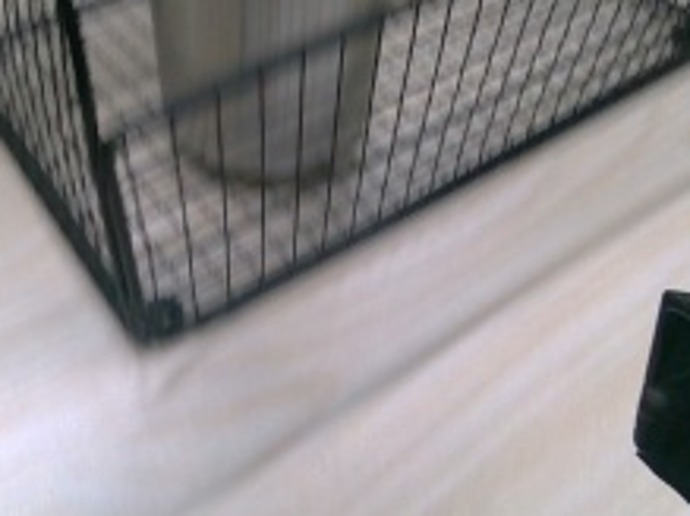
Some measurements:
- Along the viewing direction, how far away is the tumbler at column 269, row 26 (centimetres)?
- 23.4 cm
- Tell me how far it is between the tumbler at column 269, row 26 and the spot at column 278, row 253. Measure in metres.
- 0.082 m
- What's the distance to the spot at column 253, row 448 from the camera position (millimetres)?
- 216 mm
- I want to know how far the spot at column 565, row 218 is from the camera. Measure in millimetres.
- 289 mm
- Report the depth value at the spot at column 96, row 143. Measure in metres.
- 0.153 m
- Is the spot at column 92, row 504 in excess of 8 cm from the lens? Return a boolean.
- true
